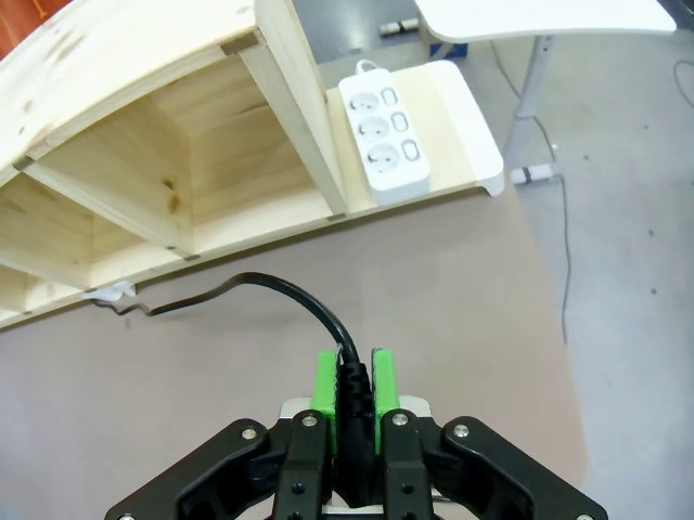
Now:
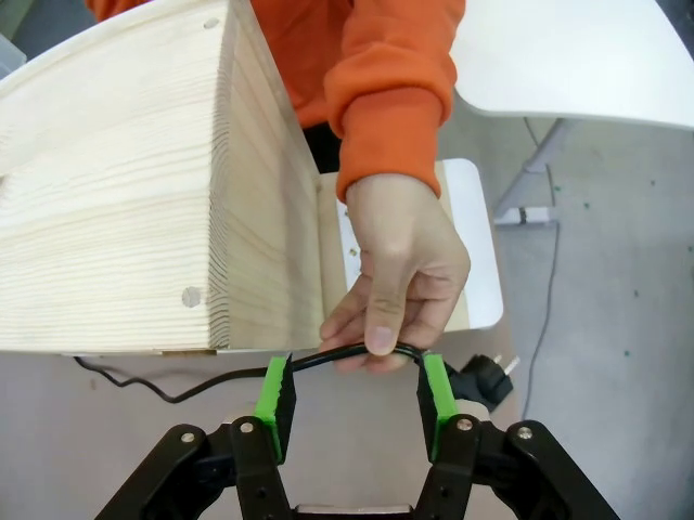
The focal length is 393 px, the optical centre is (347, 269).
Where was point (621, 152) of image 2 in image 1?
[610, 104]
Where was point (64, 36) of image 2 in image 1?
hidden
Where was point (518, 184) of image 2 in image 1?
[514, 135]
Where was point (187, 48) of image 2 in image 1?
out of view
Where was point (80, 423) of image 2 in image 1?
[115, 367]
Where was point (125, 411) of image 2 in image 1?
[160, 341]
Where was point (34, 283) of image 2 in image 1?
[113, 61]
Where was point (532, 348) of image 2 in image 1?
[561, 298]
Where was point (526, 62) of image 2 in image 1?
[486, 0]
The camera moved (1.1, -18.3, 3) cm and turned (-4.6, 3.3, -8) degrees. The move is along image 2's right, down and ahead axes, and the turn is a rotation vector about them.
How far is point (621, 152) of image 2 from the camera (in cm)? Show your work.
In image 1: (610, 104)
Lens distortion: too large to triangulate
Estimated depth ≈ 139.8 cm
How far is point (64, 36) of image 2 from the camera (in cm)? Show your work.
In image 1: hidden, so can't triangulate
Estimated depth ≈ 187.7 cm
